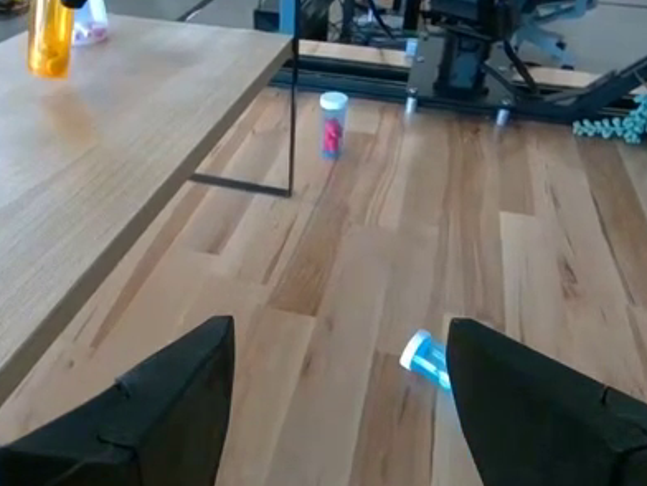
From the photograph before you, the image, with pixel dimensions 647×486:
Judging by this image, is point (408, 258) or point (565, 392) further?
point (408, 258)

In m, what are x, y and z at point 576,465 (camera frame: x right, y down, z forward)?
(0.032, 0.028, 0.068)

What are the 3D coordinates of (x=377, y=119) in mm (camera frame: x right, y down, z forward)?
(63, -145, 638)

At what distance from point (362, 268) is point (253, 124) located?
0.873 feet

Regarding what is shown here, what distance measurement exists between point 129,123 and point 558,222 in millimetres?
380

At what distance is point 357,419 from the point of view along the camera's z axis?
0.320 meters

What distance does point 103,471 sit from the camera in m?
0.048

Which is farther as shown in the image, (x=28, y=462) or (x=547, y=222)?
(x=547, y=222)

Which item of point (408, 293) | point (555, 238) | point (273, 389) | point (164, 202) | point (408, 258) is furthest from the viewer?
point (555, 238)

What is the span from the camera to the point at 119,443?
57mm

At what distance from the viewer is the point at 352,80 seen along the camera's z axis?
2.230 feet

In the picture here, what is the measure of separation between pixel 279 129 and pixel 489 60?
0.864 feet

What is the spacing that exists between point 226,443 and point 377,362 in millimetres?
111

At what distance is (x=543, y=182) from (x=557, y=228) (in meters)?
0.078

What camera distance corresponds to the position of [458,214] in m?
0.495

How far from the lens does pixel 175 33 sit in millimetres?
407

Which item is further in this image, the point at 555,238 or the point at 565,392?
the point at 555,238

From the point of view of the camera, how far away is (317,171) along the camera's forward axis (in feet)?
1.774

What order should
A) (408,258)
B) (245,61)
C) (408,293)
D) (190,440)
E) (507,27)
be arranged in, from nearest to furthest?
(190,440), (245,61), (408,293), (408,258), (507,27)

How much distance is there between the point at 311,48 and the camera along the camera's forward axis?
2.552 ft

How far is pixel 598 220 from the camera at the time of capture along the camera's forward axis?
1.629 feet

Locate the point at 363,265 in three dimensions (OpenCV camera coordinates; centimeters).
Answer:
(3.2, 1.8, 43.1)

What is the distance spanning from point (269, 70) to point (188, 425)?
1.082 feet
